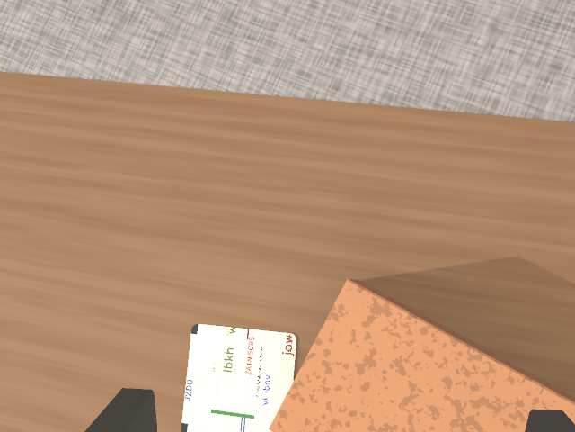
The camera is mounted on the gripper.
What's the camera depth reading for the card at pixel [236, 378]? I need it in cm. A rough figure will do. 26
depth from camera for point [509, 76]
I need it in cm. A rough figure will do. 25
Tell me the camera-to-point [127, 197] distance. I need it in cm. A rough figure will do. 29
